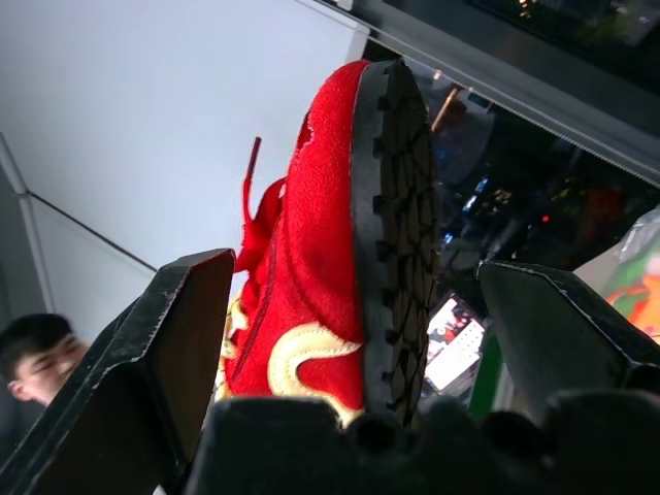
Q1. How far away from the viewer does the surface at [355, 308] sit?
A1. It's roughly 11.5 centimetres from the lens.

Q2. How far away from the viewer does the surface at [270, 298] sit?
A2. It's roughly 12.4 centimetres from the lens.

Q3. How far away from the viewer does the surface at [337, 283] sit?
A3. It's roughly 11.6 centimetres from the lens.

